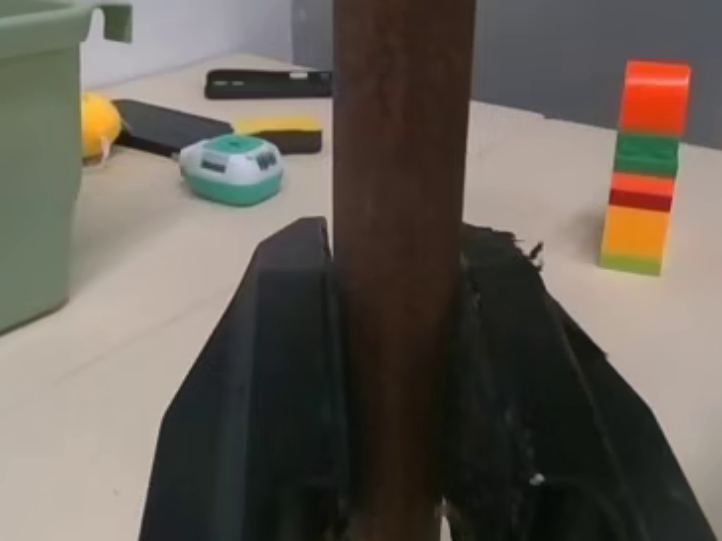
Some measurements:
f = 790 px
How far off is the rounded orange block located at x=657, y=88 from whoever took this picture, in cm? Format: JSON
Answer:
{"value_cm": 39.3}
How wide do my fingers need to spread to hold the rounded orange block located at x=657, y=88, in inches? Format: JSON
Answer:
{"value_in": 1.2}
